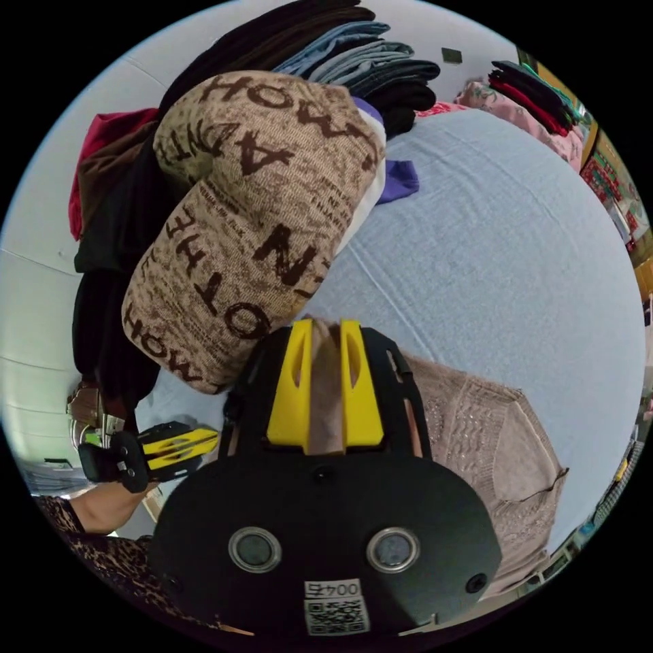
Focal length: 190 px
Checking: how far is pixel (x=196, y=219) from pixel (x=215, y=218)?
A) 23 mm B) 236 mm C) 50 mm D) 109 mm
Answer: A)
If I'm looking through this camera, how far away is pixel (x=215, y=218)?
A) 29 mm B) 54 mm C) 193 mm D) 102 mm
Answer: D)
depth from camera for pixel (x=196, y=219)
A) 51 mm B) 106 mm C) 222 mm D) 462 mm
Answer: B)
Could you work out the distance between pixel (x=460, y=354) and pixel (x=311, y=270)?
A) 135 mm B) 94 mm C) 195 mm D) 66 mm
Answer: A)
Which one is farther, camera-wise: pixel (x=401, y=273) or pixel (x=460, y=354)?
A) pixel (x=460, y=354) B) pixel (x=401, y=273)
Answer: B)
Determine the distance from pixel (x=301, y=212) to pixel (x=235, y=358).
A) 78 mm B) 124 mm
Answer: B)
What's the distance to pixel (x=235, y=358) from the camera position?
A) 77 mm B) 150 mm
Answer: B)
